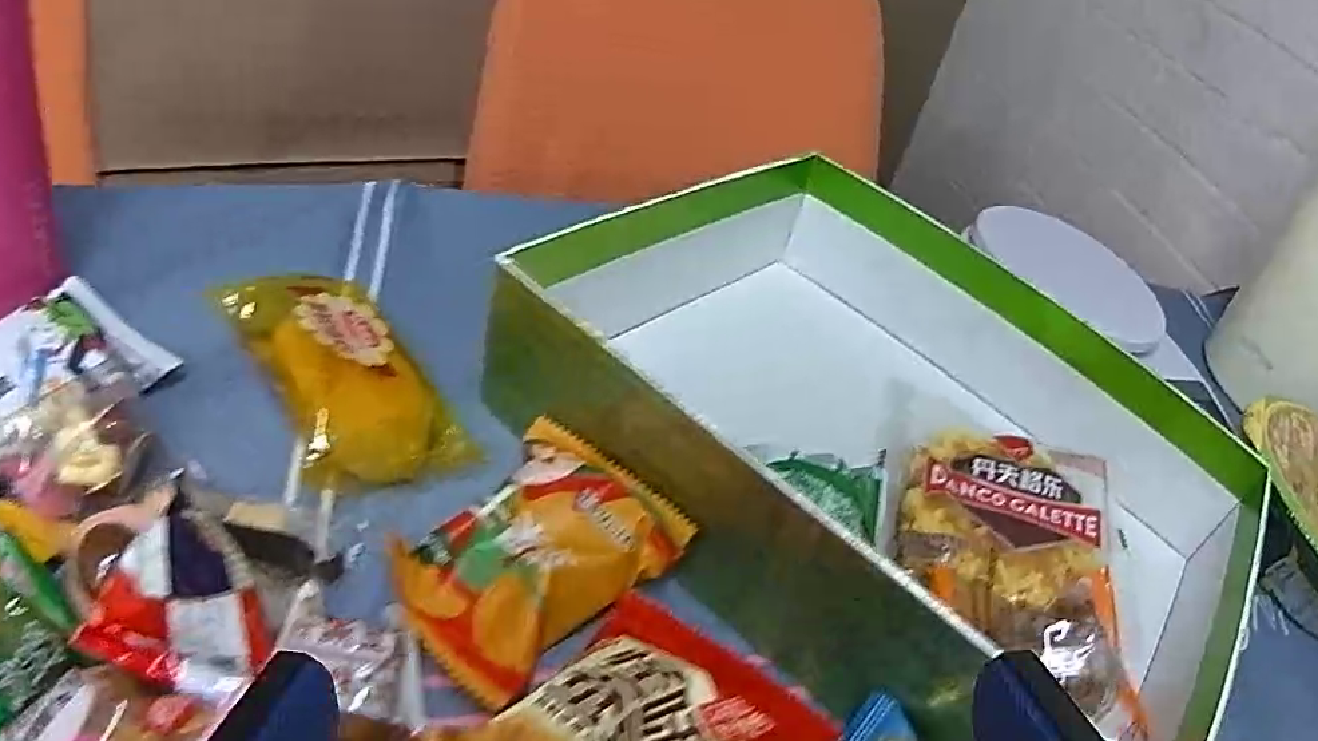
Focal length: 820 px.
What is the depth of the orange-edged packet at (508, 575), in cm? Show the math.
True span ≈ 8.2 cm
Edge pixels: (426, 647), (627, 472)
Span in the image = sqrt((627 - 426)^2 + (647 - 472)^2) = 267 px
Distance = focal length * true span / span in the image = 820 * 8.2 / 267 = 25.2 cm
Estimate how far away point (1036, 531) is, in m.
0.28
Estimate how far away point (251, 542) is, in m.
0.23
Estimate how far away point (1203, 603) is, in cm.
26.8
